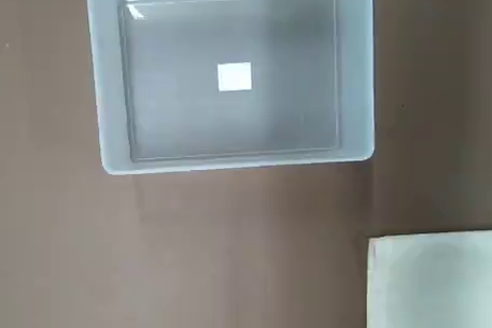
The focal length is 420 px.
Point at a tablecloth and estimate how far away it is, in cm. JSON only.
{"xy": [467, 307], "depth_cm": 61.1}
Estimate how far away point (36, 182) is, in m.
0.596
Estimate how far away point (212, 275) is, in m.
0.616
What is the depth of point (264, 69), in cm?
57.9
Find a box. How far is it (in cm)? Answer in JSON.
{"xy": [233, 63], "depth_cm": 57.8}
